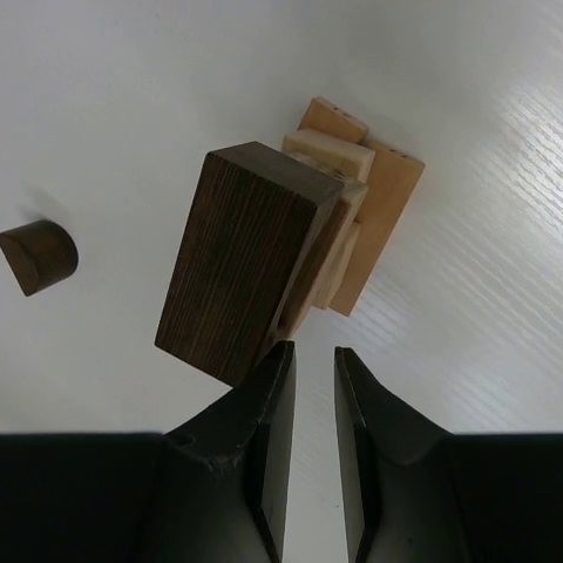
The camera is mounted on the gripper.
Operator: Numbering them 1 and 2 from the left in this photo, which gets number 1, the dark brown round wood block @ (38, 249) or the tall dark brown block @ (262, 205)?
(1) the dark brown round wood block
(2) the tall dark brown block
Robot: (1) the dark brown round wood block
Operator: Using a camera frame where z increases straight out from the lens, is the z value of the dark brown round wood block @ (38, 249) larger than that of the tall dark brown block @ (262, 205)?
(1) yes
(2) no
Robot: (1) yes
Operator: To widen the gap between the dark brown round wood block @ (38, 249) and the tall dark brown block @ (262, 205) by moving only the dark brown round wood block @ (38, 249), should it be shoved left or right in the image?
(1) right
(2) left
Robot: (2) left
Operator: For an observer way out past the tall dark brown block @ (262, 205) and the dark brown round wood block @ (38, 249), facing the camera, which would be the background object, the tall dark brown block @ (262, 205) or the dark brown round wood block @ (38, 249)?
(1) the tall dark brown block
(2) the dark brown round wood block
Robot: (1) the tall dark brown block
